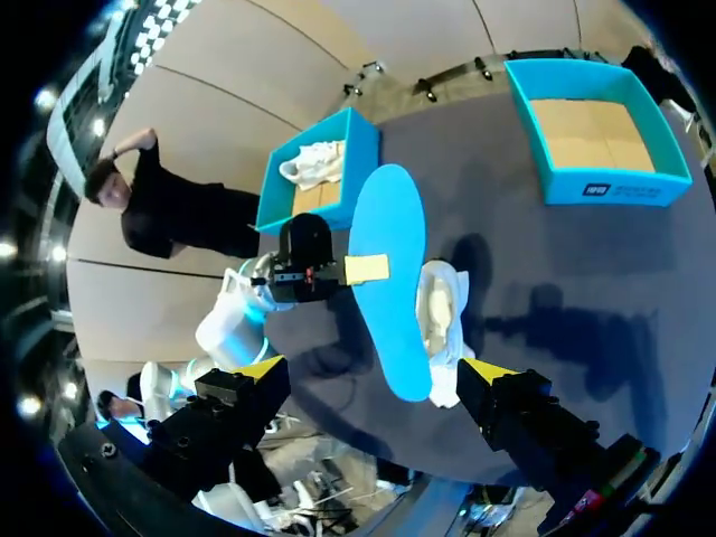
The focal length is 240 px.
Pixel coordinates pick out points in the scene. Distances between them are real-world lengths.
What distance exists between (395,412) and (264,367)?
0.526 metres

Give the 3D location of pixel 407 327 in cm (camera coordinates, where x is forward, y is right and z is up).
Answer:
(22.0, 3.2, -5.0)

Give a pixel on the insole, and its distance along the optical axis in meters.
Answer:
[392,281], 0.218 meters

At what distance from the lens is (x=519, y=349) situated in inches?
15.02

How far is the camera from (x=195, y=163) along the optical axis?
47.78 inches

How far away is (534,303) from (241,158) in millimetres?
2030

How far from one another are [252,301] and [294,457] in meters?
1.022

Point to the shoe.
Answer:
(444, 308)

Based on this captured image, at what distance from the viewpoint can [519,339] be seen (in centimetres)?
38.5

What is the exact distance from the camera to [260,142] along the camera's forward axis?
1573mm

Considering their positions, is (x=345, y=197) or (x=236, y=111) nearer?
(x=345, y=197)

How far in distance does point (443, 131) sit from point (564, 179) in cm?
35.1

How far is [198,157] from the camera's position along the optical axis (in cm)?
121.1

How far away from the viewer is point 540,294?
370 mm

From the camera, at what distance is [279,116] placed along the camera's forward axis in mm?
1586

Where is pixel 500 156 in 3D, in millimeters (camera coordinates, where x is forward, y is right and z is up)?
(428, 286, 269)

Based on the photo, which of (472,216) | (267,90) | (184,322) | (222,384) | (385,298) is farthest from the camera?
(267,90)

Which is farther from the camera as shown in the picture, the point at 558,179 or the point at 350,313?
the point at 350,313

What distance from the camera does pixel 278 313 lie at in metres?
0.794
